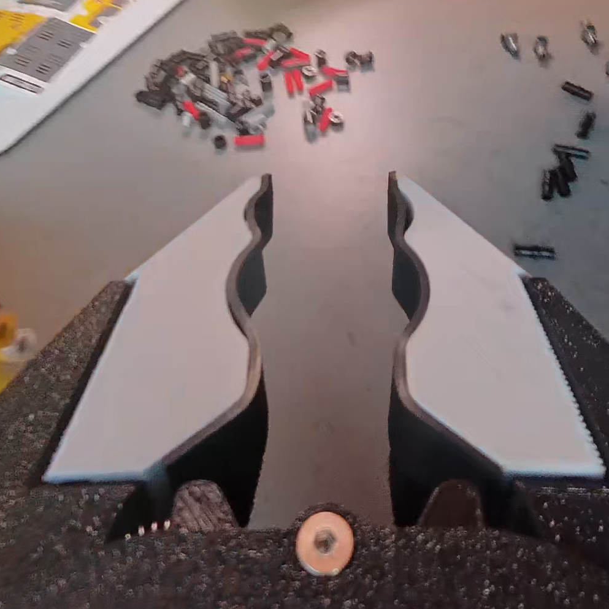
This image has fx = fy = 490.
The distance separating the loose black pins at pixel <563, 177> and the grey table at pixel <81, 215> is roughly twenty-three centimetres.
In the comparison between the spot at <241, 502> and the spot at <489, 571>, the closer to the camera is the spot at <489, 571>.
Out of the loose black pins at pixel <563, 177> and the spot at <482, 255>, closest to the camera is the spot at <482, 255>.
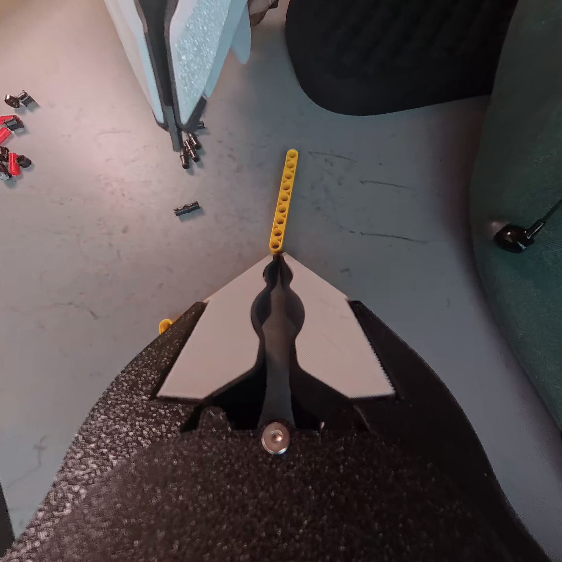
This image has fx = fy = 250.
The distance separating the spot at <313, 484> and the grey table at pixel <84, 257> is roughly eighteen centimetres.
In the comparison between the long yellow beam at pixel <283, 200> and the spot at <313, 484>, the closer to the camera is the spot at <313, 484>.
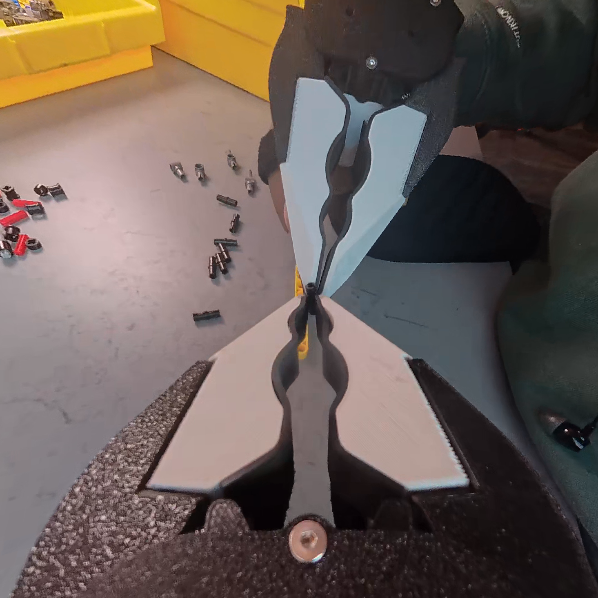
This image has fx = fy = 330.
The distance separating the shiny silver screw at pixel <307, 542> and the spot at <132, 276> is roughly twenty-one centimetres.
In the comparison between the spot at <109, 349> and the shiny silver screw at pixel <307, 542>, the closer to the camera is the shiny silver screw at pixel <307, 542>.
